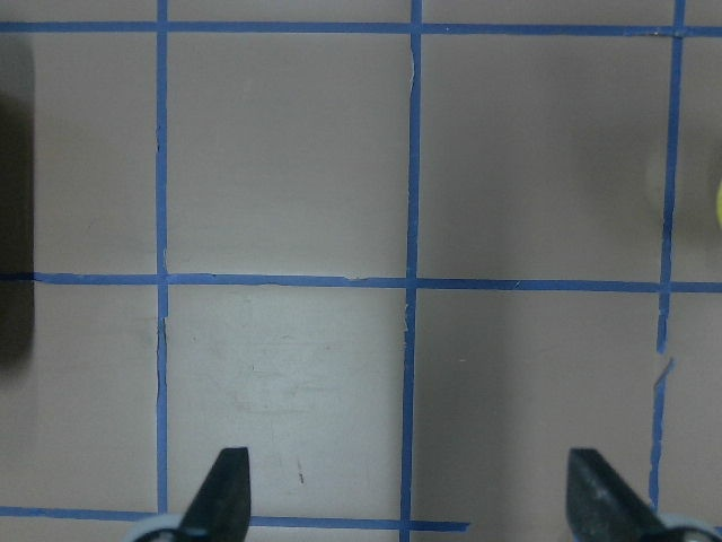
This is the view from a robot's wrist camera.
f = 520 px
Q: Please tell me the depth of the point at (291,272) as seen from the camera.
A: ~503 mm.
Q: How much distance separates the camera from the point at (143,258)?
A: ~506 mm.
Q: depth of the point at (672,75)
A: ~484 mm.
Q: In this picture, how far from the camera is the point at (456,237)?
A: ~498 mm.
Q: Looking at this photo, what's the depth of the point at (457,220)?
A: ~497 mm.
